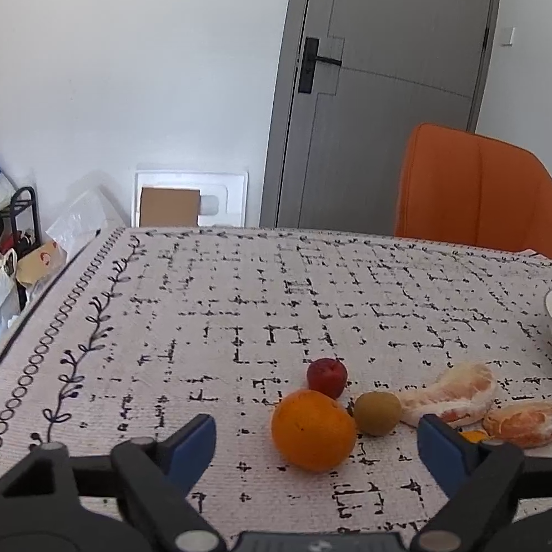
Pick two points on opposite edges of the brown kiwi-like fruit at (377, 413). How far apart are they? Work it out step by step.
Actual span ~ 2.6 cm
Endpoints: (377, 391), (377, 436)
Span in the image = 436 - 391 = 45 px
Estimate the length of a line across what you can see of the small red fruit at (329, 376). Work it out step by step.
Actual span ~ 2.4 cm
Endpoints: (308, 367), (346, 383)
Span in the image = sqrt((346 - 308)**2 + (383 - 367)**2) = 41 px
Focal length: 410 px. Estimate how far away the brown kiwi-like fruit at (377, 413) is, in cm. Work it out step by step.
Depth = focal length * actual span / span in the image = 410 * 2.6 / 45 = 23.7 cm
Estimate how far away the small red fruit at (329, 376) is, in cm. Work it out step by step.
Depth = focal length * actual span / span in the image = 410 * 2.4 / 41 = 24.0 cm
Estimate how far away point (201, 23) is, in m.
1.22
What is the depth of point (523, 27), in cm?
117.9
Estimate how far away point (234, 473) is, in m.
0.19
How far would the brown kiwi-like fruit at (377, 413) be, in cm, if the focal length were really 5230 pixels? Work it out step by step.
Depth = focal length * actual span / span in the image = 5230 * 2.6 / 45 = 302.2 cm
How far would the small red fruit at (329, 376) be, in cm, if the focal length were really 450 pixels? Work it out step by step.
Depth = focal length * actual span / span in the image = 450 * 2.4 / 41 = 26.3 cm
